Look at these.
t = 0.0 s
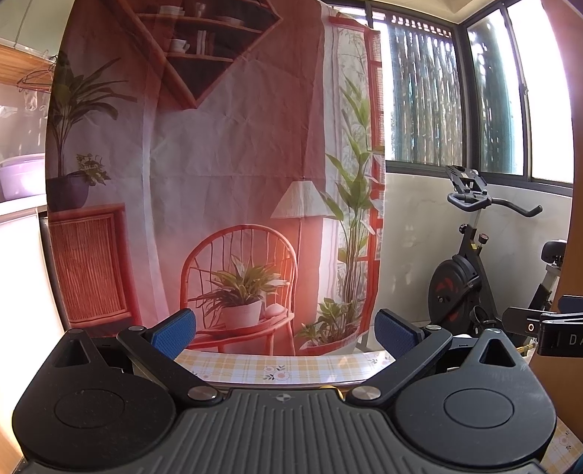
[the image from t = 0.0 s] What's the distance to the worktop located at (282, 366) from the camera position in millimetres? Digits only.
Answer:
649
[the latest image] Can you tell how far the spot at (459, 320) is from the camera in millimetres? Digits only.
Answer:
1238
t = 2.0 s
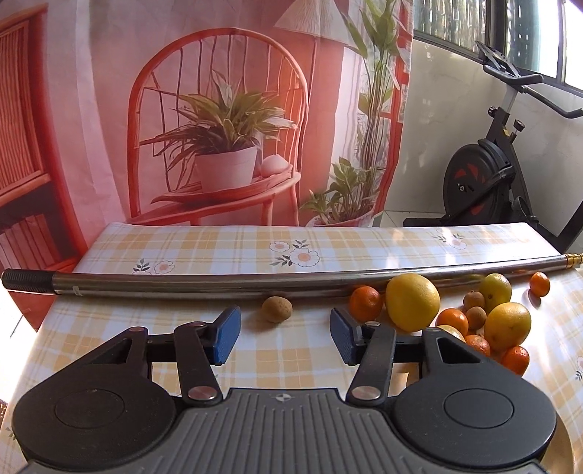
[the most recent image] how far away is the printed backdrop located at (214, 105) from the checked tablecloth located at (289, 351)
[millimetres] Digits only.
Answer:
440
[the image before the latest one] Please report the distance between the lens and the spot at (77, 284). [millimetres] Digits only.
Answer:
533
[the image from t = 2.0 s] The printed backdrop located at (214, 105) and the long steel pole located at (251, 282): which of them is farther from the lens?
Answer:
printed backdrop
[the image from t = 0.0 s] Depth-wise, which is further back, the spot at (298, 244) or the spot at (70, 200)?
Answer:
spot at (298, 244)
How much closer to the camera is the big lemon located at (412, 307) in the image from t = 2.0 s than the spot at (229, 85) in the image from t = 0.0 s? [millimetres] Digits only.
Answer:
451
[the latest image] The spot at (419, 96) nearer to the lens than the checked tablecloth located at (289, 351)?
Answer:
no
